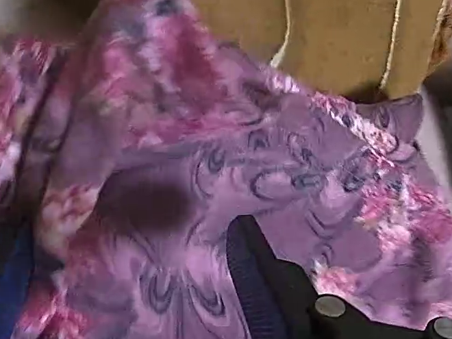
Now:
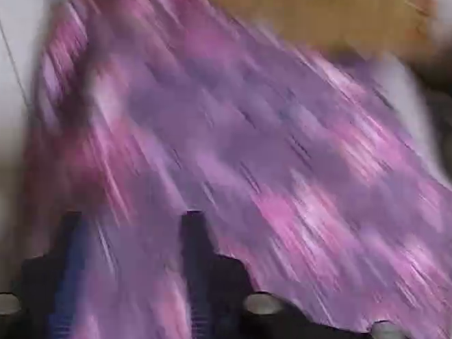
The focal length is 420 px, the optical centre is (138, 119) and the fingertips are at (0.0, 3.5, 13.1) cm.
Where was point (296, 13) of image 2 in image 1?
[307, 34]
